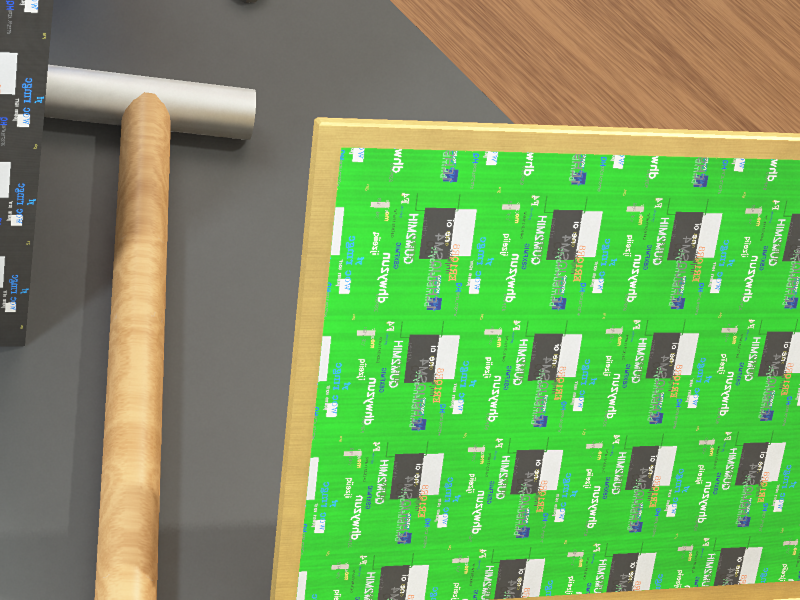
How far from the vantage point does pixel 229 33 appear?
0.882 meters

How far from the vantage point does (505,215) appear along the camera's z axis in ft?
1.973

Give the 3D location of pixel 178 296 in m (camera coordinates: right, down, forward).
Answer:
(-0.107, -0.002, 0.758)

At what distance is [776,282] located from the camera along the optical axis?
647mm

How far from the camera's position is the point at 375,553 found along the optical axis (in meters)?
0.645

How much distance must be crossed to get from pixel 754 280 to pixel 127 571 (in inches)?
11.09

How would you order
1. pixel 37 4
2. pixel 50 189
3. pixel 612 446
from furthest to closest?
pixel 50 189
pixel 612 446
pixel 37 4

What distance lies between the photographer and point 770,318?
2.144ft

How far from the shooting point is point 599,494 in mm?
664

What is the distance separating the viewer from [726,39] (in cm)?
208.5

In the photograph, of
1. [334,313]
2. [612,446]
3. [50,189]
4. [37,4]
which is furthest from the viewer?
[50,189]

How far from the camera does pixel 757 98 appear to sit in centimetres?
202.3

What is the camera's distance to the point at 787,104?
2030mm

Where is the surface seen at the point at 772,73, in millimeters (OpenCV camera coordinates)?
(490, -298, 2062)

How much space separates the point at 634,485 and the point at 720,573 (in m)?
0.069

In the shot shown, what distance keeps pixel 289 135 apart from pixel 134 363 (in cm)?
19.6

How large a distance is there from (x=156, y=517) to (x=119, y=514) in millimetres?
17

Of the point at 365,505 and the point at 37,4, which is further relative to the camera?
the point at 365,505

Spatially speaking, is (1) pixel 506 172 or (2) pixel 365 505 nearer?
(1) pixel 506 172

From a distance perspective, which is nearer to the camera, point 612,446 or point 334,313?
point 334,313

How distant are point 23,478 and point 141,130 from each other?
19.8 cm

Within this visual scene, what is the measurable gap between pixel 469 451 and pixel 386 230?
0.105 meters

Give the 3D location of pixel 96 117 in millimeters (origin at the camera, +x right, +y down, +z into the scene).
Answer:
(-155, -93, 802)
